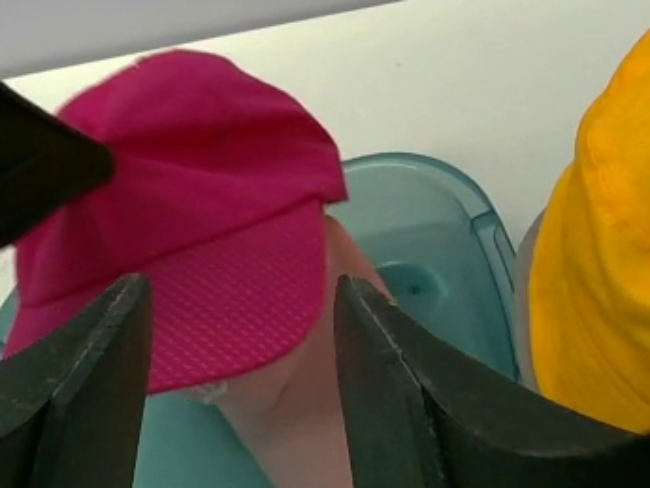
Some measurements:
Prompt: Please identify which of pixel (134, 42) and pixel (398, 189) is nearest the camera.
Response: pixel (398, 189)

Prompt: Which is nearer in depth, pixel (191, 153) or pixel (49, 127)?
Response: pixel (49, 127)

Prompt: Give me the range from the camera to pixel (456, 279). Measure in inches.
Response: 19.0

